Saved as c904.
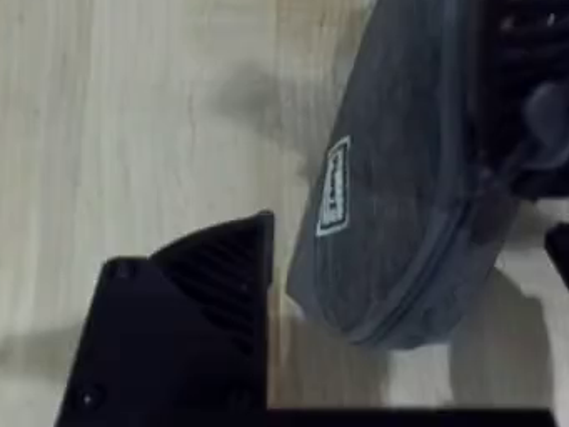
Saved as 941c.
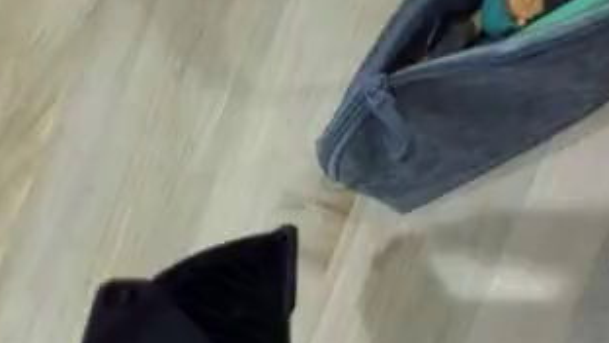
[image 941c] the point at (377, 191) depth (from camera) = 15.7 in
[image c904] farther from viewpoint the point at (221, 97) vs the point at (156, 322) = the point at (221, 97)
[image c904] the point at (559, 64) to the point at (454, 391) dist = 7.0 in
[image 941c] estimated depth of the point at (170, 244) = 18.5 in
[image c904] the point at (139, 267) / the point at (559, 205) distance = 8.6 in
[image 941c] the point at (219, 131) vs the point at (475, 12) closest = the point at (475, 12)
